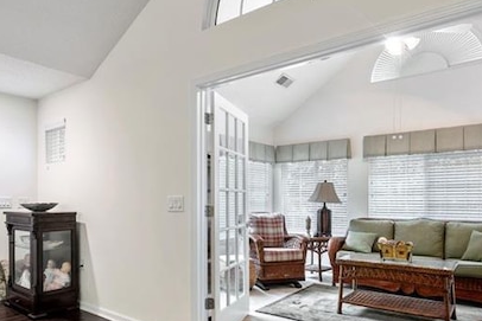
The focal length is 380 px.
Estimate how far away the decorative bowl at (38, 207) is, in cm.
384.4
